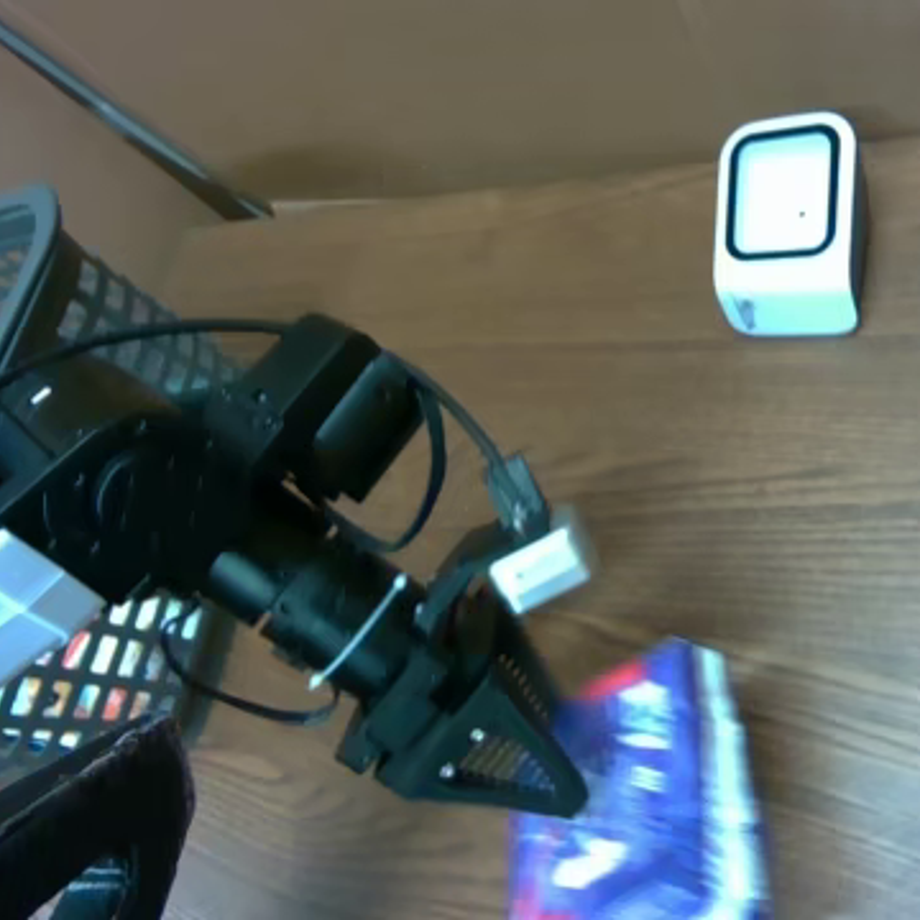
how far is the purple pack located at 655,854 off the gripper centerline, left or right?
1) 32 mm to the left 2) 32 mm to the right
2)
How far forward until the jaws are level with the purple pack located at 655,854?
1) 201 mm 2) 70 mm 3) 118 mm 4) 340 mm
1)
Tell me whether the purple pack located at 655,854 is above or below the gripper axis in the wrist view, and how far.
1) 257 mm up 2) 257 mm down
2)
